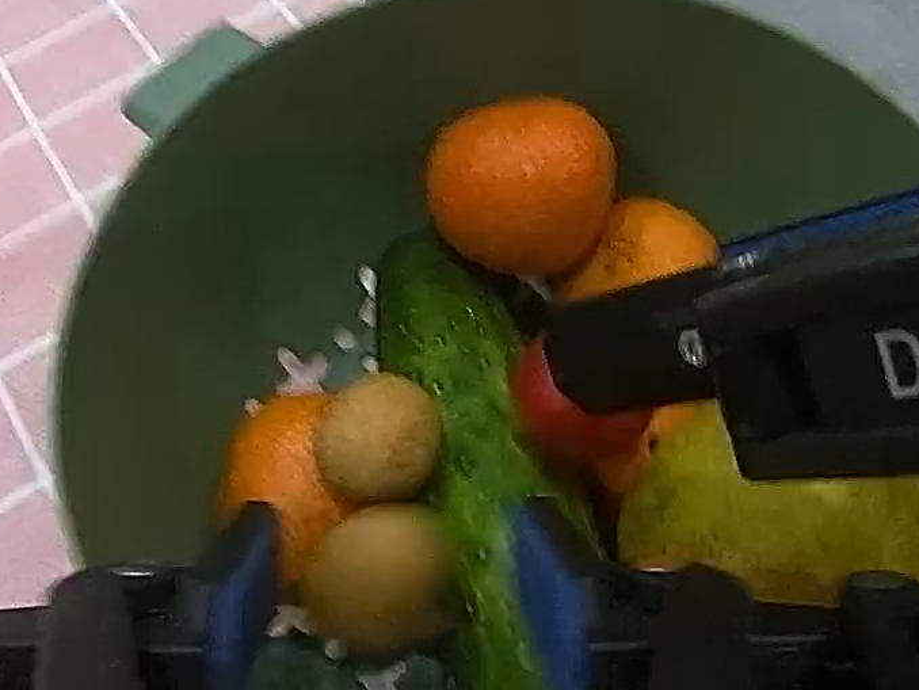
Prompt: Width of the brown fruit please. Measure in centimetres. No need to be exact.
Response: 3

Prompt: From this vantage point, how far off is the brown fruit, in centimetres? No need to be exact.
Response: 18

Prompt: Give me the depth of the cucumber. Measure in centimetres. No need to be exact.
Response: 22

